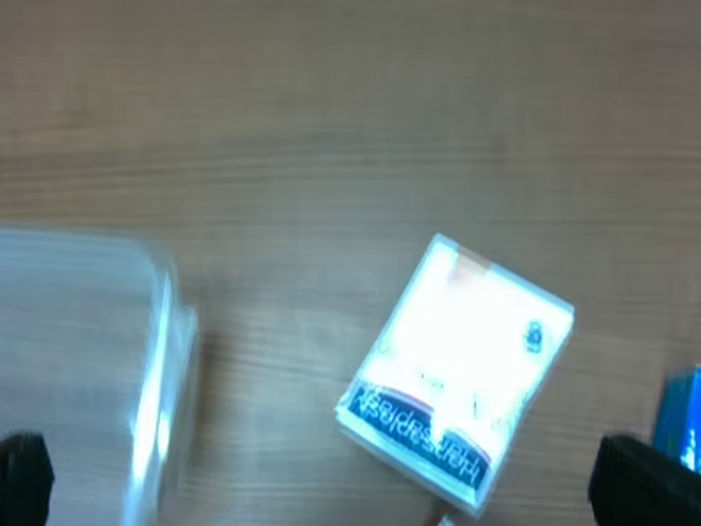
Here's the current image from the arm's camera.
Prompt: After turning this image 90 degrees to the right, is the white box near (459, 373) in the top or bottom half?
(A) bottom
(B) top
Response: (A)

Prompt: If only the left half of the picture were blacked out, would the white box near (459, 373) be mostly blacked out too?
(A) no
(B) yes
Response: (A)

